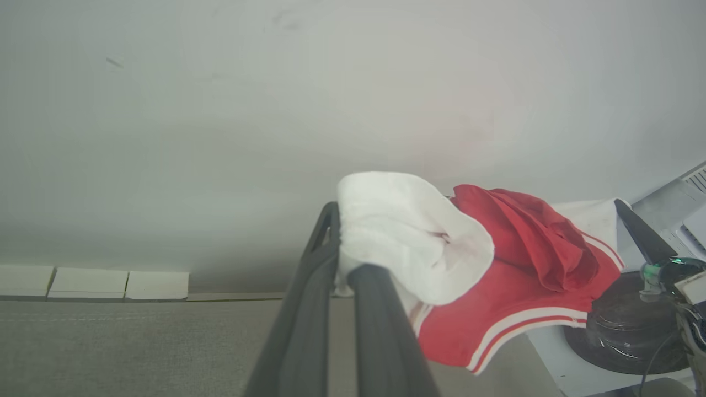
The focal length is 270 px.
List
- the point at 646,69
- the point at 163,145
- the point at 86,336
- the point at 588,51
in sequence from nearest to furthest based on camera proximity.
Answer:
the point at 86,336 → the point at 163,145 → the point at 588,51 → the point at 646,69

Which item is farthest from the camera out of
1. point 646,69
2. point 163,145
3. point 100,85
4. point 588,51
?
point 646,69

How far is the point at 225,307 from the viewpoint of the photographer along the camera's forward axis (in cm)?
29.1

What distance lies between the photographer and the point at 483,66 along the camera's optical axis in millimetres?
295

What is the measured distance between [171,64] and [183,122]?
57 millimetres

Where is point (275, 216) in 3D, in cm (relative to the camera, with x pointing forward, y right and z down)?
(39.7, -11.3, 3.9)

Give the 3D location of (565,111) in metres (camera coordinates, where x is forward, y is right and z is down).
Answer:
(0.373, 0.303, -0.112)

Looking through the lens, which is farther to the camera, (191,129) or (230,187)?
(230,187)

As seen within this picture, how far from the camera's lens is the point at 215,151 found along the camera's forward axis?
298mm

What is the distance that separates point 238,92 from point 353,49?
0.117m

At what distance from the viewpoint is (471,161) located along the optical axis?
40.3cm

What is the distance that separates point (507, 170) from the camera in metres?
0.439

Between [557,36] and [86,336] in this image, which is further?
[557,36]

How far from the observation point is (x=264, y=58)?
9.50 inches

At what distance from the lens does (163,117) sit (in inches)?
10.13

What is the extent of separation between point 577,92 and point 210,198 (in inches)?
20.02

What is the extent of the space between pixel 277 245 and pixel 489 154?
1.192ft

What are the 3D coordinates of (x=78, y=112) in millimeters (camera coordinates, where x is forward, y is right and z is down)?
(235, -251, -71)

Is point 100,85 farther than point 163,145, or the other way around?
point 163,145

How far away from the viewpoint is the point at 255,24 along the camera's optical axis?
0.724 feet

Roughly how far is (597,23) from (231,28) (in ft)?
1.259

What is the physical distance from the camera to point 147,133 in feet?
0.872
